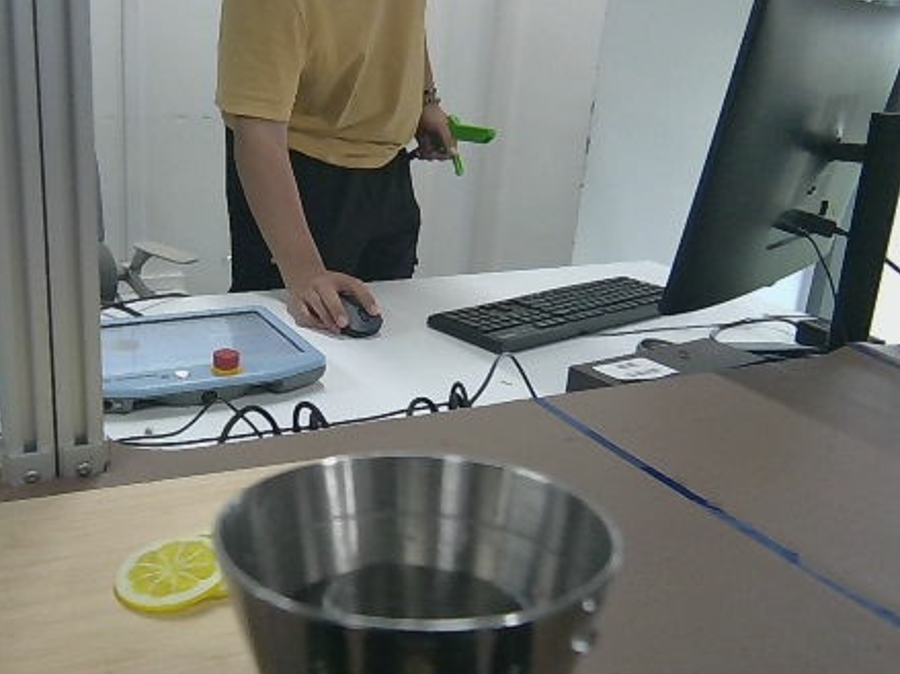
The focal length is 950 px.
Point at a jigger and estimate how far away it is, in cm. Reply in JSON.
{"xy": [419, 595], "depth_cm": 14.3}
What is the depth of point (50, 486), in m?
0.599
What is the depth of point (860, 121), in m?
1.113
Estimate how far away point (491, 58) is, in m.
2.628
